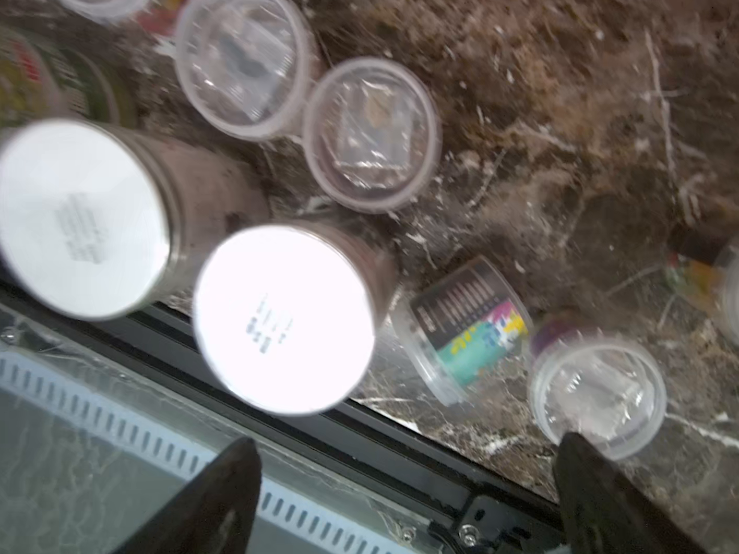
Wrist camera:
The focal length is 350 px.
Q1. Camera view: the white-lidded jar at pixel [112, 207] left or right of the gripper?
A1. left

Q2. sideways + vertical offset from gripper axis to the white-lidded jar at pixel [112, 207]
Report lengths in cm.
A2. left by 12.8 cm; up by 3.7 cm

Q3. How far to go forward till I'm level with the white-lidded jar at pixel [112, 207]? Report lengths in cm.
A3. 7.9 cm

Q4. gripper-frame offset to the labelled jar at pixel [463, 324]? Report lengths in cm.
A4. right by 3.0 cm; down by 3.2 cm; forward by 9.6 cm

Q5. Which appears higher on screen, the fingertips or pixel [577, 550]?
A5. the fingertips

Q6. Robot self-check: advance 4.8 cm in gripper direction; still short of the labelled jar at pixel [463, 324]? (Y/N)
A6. Y

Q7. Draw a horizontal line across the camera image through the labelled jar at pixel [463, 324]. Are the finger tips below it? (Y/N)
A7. Y

